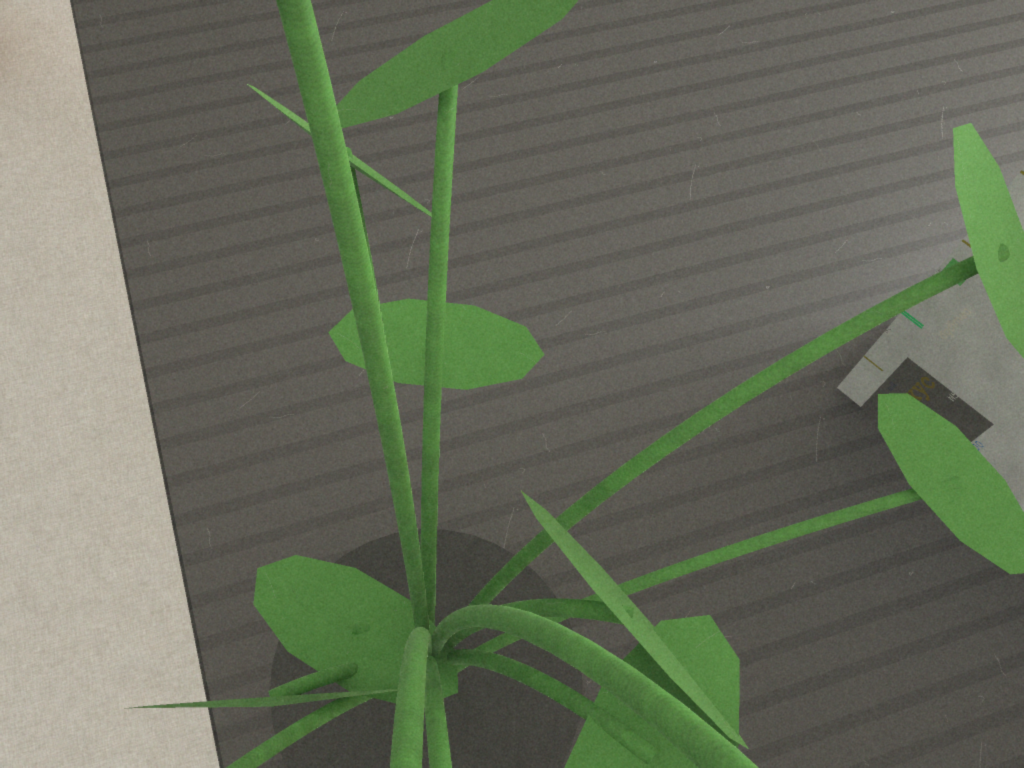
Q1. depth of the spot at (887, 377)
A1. 19 inches

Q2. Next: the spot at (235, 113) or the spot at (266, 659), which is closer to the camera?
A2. the spot at (266, 659)

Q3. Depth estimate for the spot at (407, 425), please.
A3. 19 inches

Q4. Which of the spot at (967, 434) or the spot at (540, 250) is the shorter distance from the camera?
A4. the spot at (967, 434)

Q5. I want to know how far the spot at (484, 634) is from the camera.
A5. 14 inches

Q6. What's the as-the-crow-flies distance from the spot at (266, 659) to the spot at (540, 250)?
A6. 10 inches

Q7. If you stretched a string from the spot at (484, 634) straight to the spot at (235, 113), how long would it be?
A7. 14 inches

